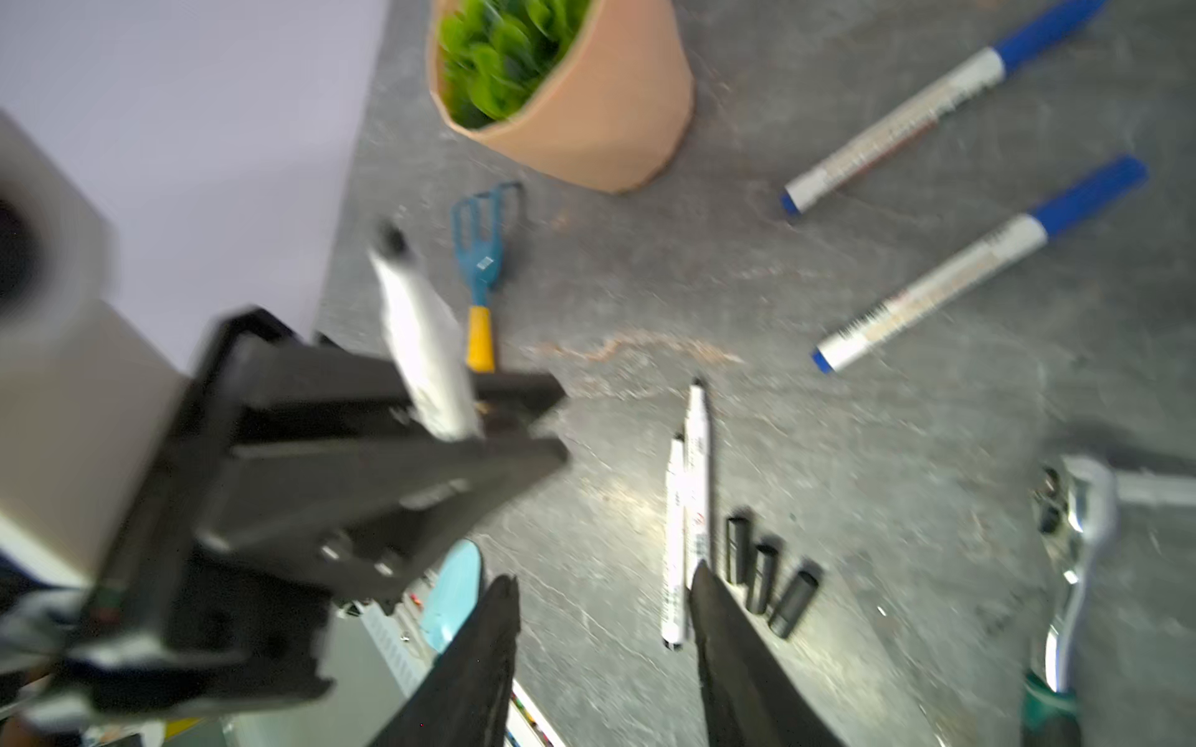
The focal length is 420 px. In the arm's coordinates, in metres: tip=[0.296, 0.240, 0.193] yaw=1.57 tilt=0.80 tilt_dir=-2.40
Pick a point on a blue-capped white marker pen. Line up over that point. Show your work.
Blue-capped white marker pen: at (1036, 226)
Where the gripper would land: (778, 478)
Gap right in the image ≈ 0.111 m
Gap up in the image ≈ 0.111 m
Image right, in the arm's axes = (cos(yaw), sin(yaw)) = (cos(1.57), sin(1.57)) = (0.001, 1.000)
Image up, in the arm's axes = (-sin(yaw), cos(yaw)) = (-1.000, 0.001)
Move = gap right · image right + gap up · image up = 0.111 · (0.001, 1.000) + 0.111 · (-1.000, 0.001) = (-0.111, 0.111) m
Goal = tip + move = (0.296, 0.240) + (-0.111, 0.111) = (0.185, 0.351) m
Distance to move = √((-0.111)² + 0.111²) = 0.157 m
Lined up already (within 0.02 m)? 0.157 ≥ 0.02, so no
